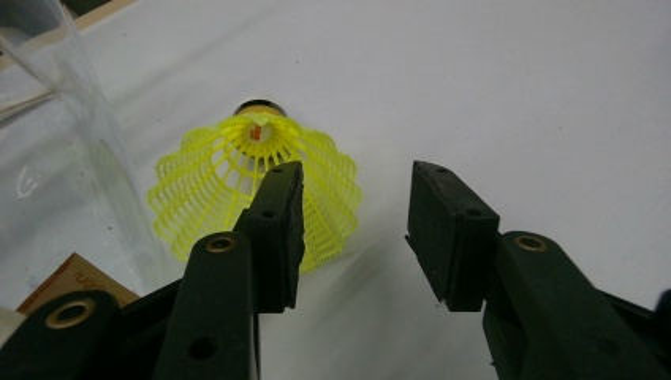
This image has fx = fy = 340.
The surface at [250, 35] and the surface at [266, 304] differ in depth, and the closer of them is the surface at [266, 304].
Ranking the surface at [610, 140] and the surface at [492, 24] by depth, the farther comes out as the surface at [492, 24].
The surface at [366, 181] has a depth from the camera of 0.146m.
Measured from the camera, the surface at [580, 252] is 0.114m away.
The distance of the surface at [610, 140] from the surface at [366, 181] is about 0.099m.
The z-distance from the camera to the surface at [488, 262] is 0.077m.
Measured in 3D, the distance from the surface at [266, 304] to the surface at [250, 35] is 0.205m.
